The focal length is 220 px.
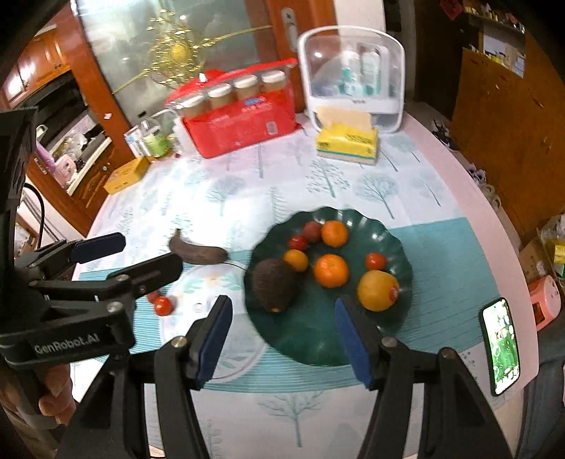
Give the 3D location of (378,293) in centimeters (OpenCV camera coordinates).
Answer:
(11.3, 6.0, 23.3)

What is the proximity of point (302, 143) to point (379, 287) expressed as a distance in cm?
41.5

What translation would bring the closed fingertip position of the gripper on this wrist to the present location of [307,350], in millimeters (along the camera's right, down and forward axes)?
(28, 95, 112)

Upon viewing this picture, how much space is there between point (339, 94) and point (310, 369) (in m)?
0.560

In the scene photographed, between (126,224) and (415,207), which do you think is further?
(126,224)

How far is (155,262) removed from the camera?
110mm

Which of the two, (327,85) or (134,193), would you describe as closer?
(327,85)

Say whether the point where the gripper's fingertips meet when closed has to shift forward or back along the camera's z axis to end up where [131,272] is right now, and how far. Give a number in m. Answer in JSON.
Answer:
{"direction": "back", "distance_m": 0.034}

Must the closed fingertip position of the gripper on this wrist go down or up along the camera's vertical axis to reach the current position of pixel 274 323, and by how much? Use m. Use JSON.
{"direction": "down", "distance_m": 0.069}

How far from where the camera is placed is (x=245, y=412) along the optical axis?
0.717 ft

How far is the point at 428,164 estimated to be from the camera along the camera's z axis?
15.76 inches

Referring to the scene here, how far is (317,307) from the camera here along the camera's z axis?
0.281 meters

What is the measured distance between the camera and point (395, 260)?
279 millimetres

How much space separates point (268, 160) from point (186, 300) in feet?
1.171

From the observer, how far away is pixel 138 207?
503 millimetres

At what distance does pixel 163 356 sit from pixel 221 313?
3.9 cm

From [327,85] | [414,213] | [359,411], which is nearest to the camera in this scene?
[359,411]

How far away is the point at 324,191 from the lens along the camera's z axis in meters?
0.401

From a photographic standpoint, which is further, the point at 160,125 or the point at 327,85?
the point at 160,125

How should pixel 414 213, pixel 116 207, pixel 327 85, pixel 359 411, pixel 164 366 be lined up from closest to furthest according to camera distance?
1. pixel 164 366
2. pixel 359 411
3. pixel 414 213
4. pixel 327 85
5. pixel 116 207

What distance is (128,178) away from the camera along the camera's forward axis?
568 millimetres

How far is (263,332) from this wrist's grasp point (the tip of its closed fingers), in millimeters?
151

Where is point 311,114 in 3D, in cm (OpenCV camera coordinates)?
(7.1, -32.4, 47.5)

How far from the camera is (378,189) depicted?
15.02 inches

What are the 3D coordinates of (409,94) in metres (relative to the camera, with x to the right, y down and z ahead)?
(1.795, -2.114, 2.136)

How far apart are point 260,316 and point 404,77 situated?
0.588 m

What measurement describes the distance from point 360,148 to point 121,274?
44.9cm
